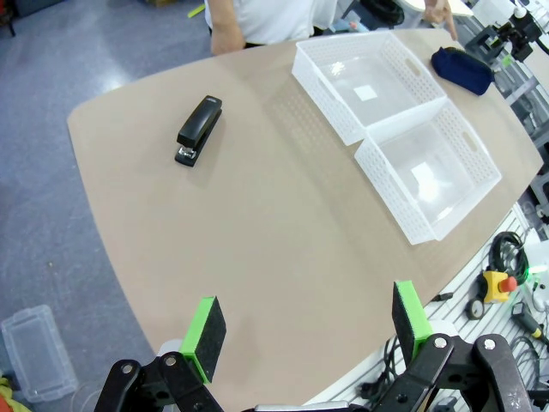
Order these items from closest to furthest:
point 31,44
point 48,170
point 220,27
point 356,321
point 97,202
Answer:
1. point 97,202
2. point 356,321
3. point 220,27
4. point 48,170
5. point 31,44

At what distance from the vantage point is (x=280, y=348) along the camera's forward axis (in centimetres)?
40.7

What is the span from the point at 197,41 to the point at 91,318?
1697 mm

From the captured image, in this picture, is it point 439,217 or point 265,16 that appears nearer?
point 439,217

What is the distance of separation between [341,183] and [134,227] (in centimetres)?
34.2

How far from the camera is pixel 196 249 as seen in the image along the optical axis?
42.7cm

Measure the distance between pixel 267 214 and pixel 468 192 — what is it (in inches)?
18.13

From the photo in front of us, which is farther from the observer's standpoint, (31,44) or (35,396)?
(31,44)

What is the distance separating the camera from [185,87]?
0.517 m

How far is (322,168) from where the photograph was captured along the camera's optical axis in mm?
524

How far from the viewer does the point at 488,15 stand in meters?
2.865

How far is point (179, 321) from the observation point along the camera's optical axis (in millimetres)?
387

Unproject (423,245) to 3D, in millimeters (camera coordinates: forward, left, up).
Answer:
(523, -271, -64)

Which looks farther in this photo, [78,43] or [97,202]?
[78,43]

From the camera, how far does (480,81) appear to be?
2.402ft

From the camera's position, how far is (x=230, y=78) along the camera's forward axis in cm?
54.6

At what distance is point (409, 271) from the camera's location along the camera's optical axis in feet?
1.633

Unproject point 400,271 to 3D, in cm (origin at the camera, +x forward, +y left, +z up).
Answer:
(49.3, -21.2, -10.3)

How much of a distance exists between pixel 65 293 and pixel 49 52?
1.596 meters

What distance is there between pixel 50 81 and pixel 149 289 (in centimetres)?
182.2

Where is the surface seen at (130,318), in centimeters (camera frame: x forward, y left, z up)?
(115.0, 60.2, -44.6)

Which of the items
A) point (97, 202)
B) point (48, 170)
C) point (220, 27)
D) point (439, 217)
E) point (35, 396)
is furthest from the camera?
point (48, 170)

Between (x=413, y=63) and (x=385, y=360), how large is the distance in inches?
25.67
